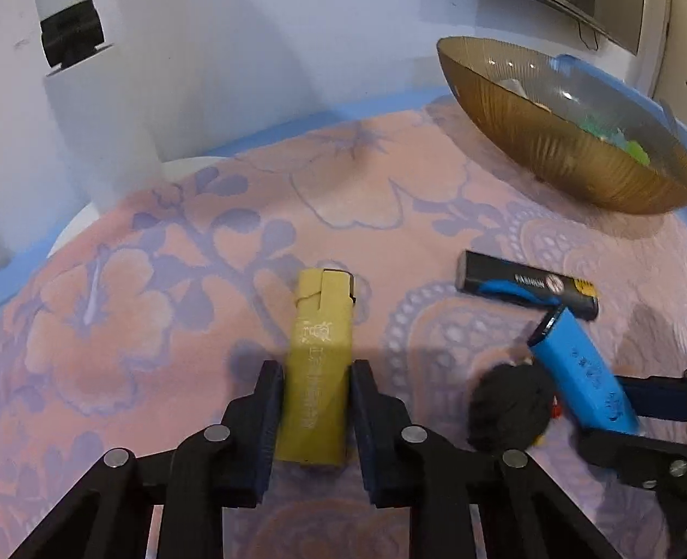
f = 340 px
How far is the spot at pixel (453, 286) from me, looking through this camera? Use mm. Number only. -> 156
Range to the spot at pixel (369, 468)? Use mm. Number only. -> 74
Not the pixel distance, the real one: how far is the gold bowl at (567, 153) from the yellow lighter at (320, 374)? Use mm. Number only. -> 177
